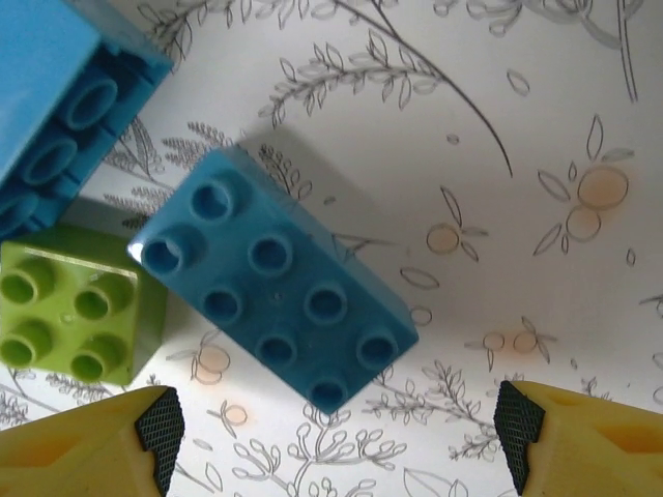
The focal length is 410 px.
Would the claim 'the blue lego located at column 231, row 243 sits to the left of the small green brick located at column 84, row 313 from the camera's view' be a mistake? -> yes
If image x increased to the left instead, would the x of the small green brick located at column 84, row 313 minus the x of the blue lego located at column 231, row 243 be positive or negative? -> positive
